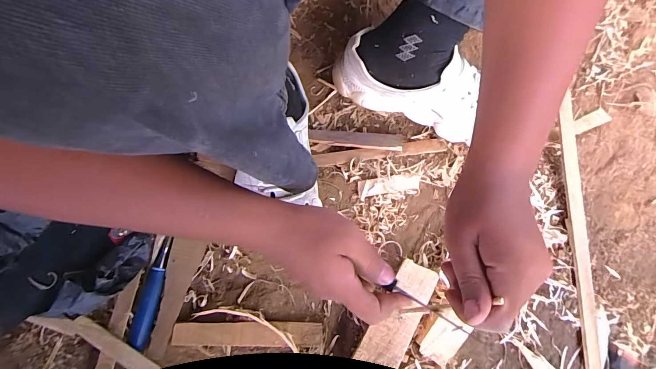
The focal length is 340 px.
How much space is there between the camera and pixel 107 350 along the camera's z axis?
44.2 cm

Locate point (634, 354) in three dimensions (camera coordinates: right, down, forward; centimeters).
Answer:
(46.3, 25.6, 51.6)

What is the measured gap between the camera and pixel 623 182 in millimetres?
509

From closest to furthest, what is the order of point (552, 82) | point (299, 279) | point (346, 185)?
1. point (552, 82)
2. point (299, 279)
3. point (346, 185)

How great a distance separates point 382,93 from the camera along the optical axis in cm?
46.7

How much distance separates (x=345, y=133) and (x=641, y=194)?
44.9cm

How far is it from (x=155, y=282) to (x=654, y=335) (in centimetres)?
73.8

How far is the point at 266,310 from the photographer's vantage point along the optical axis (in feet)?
1.54

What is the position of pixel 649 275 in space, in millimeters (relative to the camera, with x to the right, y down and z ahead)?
(479, 136, 509)

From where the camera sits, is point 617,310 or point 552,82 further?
point 617,310

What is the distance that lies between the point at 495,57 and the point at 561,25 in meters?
0.04

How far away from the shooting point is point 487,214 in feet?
0.82

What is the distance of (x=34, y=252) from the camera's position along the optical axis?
1.479 ft

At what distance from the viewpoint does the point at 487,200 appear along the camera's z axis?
255 mm

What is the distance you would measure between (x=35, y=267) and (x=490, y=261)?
1.772 feet

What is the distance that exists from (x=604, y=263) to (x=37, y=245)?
0.80 m

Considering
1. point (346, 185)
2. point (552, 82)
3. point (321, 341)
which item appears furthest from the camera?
point (346, 185)

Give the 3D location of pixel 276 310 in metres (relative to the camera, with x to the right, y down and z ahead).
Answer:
(-0.071, 0.175, 0.473)

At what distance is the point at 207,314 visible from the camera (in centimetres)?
47.1

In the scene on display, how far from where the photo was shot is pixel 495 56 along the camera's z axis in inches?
10.17

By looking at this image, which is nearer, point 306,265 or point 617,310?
point 306,265

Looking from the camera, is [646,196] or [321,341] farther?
[646,196]

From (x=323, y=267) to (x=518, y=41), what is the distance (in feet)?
0.74
